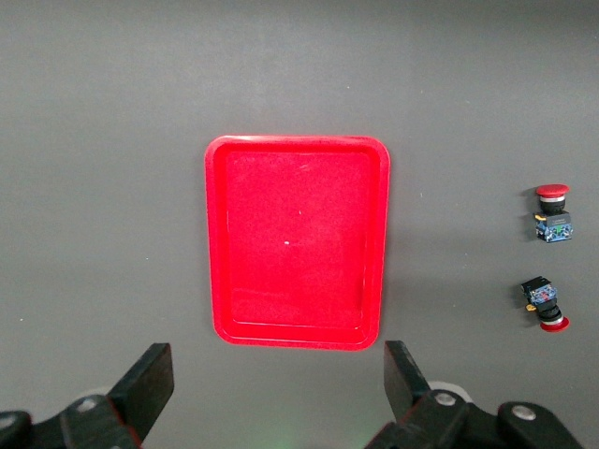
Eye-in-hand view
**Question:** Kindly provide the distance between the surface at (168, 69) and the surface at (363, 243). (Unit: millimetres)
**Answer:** Around 389 mm, point to point.

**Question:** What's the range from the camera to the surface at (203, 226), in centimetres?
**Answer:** The camera is 58.0 cm from the surface at (203, 226).

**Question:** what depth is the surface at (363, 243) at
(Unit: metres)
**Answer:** Approximately 0.564 m.

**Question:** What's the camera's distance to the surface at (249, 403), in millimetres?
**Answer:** Roughly 654 mm from the viewpoint.

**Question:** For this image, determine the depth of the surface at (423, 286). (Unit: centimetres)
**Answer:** 57.4 cm or so.

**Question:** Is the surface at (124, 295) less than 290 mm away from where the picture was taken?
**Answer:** no

